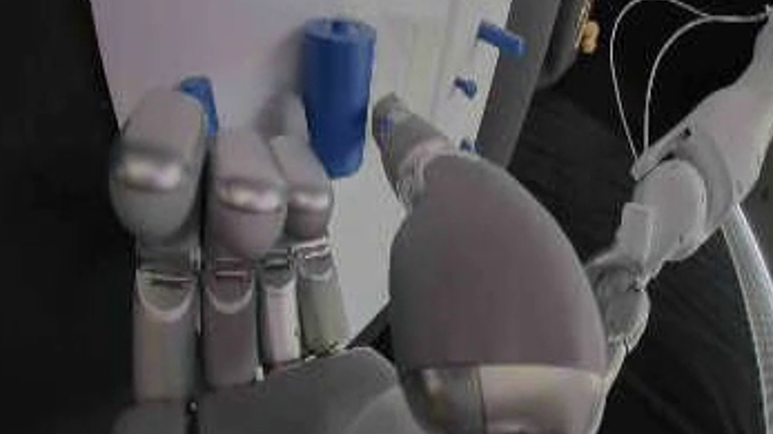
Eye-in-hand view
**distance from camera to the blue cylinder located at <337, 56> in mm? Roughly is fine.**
Roughly 117 millimetres.

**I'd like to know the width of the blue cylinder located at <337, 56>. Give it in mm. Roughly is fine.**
Roughly 29 millimetres.

